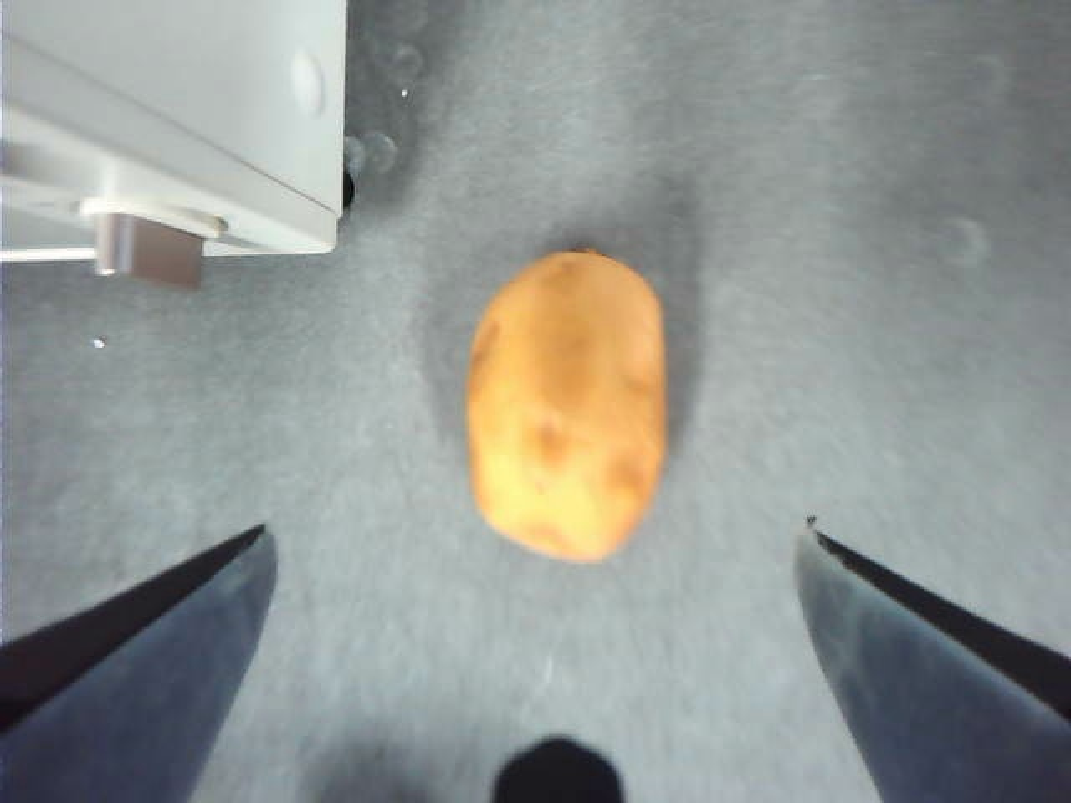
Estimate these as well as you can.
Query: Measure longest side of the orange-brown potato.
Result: ~9.4 cm
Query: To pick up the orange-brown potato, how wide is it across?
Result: ~6.2 cm
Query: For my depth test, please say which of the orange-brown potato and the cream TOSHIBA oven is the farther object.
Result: the orange-brown potato
